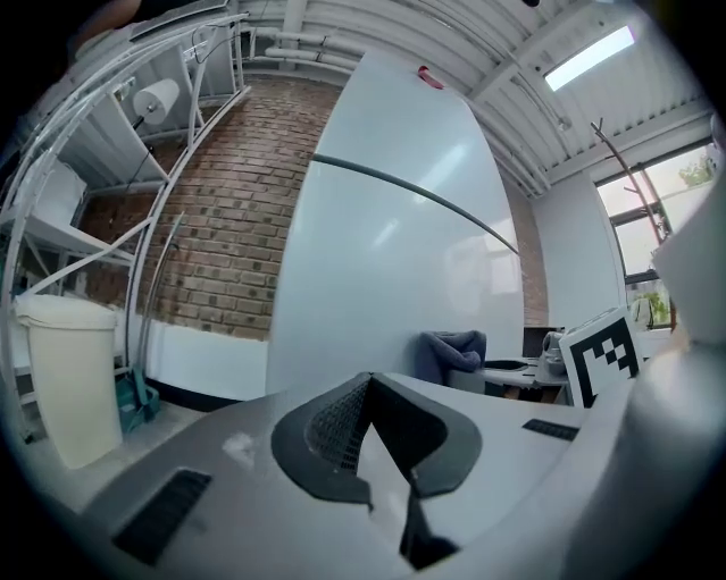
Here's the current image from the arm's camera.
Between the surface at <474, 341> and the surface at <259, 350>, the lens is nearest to the surface at <474, 341>.
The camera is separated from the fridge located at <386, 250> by 19.9 centimeters.
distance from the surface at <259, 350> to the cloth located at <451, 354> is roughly 74.2 centimeters
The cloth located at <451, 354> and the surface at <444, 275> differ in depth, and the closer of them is the cloth located at <451, 354>.
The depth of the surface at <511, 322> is 30.0 centimeters.
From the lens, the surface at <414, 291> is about 20.5 centimeters away.
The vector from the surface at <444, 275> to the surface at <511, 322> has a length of 24.1 centimeters.
